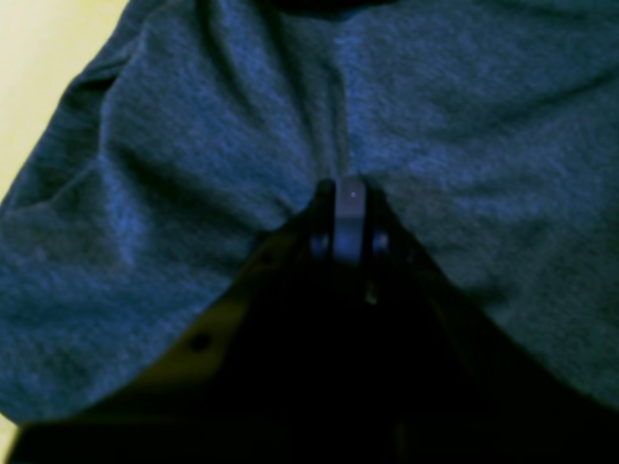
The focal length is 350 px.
1. What distance is the spot at [531, 106] from the camera at?
12.4 cm.
2. Give me the depth of the spot at [495, 296].
11.3 cm.
3. I need to know: is the spot at [607, 356] over 6 cm from the camera? Return a boolean.
True
4. How far does the camera sit from the spot at [473, 115]?
12.5 cm.
5. distance from camera to the spot at [607, 88]?
12.3 cm.
6. How far is the spot at [498, 31] from where the picture was taken?
12.3 cm.
